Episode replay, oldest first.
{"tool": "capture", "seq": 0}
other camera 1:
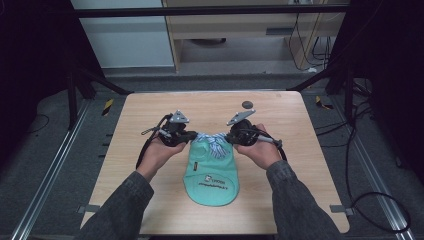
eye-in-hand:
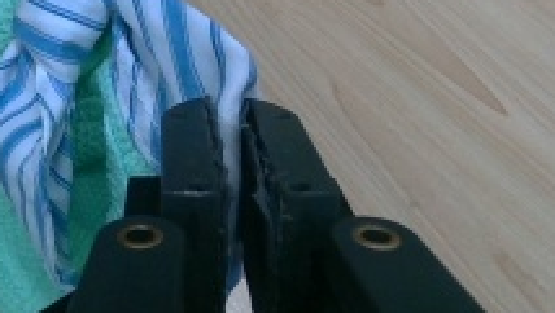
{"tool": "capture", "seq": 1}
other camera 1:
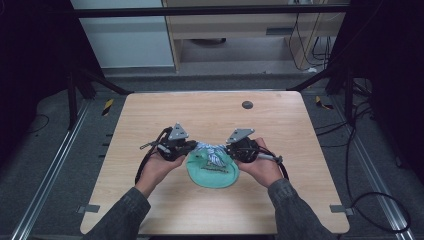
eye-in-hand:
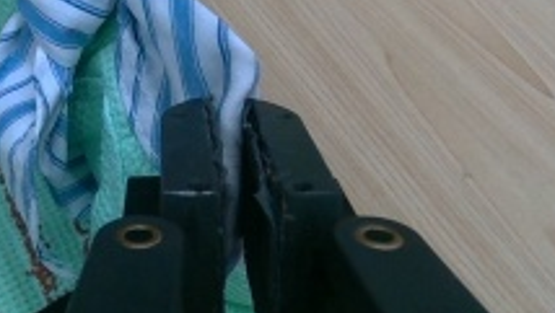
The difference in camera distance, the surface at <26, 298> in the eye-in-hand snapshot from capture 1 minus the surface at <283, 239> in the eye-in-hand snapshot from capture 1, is 8.7 cm.
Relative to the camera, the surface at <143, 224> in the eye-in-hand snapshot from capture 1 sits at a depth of 6.8 cm.
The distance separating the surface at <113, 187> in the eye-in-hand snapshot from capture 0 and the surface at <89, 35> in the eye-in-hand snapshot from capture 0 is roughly 2.9 cm.
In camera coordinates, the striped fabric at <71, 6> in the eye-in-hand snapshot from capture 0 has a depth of 9.1 cm.
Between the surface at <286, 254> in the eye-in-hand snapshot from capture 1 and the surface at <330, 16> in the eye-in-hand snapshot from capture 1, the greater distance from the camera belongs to the surface at <330, 16> in the eye-in-hand snapshot from capture 1.
